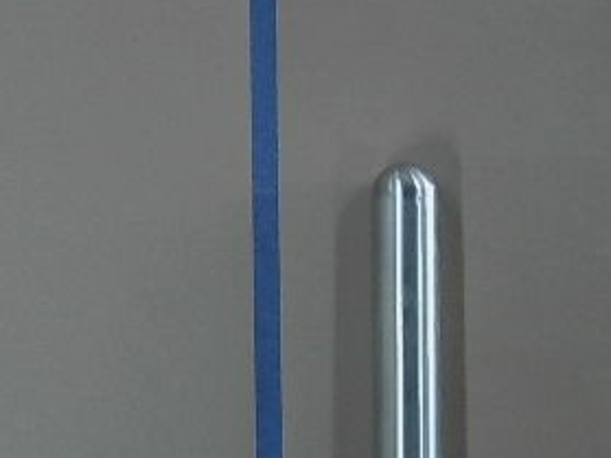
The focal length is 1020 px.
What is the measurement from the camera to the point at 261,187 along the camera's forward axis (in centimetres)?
38.0

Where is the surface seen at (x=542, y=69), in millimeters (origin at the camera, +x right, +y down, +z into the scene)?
(89, -60, 385)

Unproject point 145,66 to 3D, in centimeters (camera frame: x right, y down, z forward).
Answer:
(-5.9, -6.0, 37.4)

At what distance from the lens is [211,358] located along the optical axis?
0.384m

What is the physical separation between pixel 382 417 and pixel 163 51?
15.7 cm

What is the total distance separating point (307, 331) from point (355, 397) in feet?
0.100

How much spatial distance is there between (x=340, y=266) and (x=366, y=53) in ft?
0.263

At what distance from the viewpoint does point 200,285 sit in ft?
1.252

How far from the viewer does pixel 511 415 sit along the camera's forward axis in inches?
15.49

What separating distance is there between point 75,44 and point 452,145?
0.146 metres

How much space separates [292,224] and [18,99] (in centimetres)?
11.2

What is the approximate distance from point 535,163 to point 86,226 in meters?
0.170

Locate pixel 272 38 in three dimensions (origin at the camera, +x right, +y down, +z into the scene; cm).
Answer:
(-1.2, -7.1, 37.7)

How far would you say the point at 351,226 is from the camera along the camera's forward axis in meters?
0.384

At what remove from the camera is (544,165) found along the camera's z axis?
0.387m

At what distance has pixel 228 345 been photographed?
1.259 feet

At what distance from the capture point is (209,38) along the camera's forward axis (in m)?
0.375

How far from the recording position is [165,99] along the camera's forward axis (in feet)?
1.231
